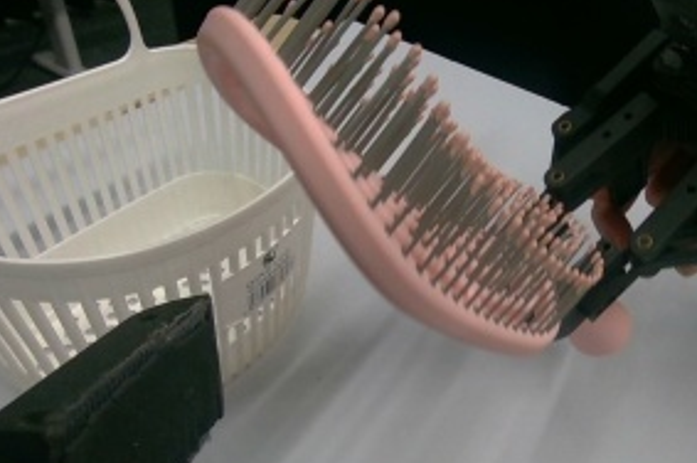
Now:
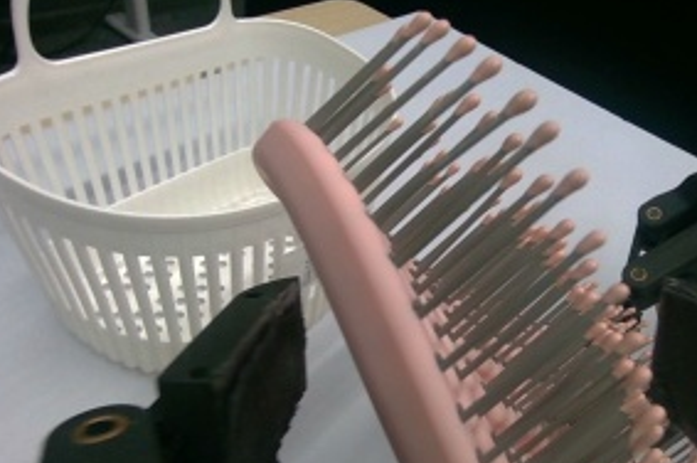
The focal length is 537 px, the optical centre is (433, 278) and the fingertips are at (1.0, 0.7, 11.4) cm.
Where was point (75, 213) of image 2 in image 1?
out of view
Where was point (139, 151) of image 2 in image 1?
[66, 195]
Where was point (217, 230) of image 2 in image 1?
[146, 266]
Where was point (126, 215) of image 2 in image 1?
[52, 263]
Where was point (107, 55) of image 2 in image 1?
[14, 100]
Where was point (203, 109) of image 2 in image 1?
[128, 145]
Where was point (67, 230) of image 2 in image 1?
out of view
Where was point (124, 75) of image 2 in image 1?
[36, 119]
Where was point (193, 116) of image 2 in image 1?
[119, 154]
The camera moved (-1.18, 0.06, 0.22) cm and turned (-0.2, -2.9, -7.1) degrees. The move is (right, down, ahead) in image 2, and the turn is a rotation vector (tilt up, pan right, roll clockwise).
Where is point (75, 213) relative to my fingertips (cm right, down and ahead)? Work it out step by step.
In image 1: out of view, so can't triangulate
Estimated depth ≈ 15.9 cm
Right of the camera = (x − centre x) × depth ÷ focal length = (75 − 433) × 15.9 ÷ 537 = -10.6 cm
Down from the camera = (y − centre y) × depth ÷ focal length = (213 − 278) × 15.9 ÷ 537 = -1.9 cm
Offset = (right, down, depth) − fingertips = (-10.6, -1.9, 15.9) − (1.0, 0.7, 11.4) = (-11.6, -2.6, 4.5) cm
Between the fingers? no
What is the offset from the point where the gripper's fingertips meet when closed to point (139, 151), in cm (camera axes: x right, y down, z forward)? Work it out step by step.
In image 1: (66, 195)
Lens distortion: small
With the camera's turn undone = (66, 195) rotated by (0.2, 2.9, 7.1) degrees = (117, 154)
Shift in x = 117 − 139 = -22 px
Pixels from centre = 117 − 433 = -316 px
Depth = (focal length × move right − pixels from centre × move ahead) ÷ shift = (537 × (-1.18) − (-316) × 0.22) ÷ (-22) = (-633.66 − (-69.52)) ÷ (-22) = -564.14 ÷ (-22) = 25.6 cm
Right of the camera ≈ -14.2 cm
Down from the camera ≈ -6.1 cm
Offset = (right, down, depth) − fingertips = (-14.2, -6.1, 25.6) − (1.0, 0.7, 11.4) = (-15.2, -6.8, 14.2) cm
Between the fingers? no
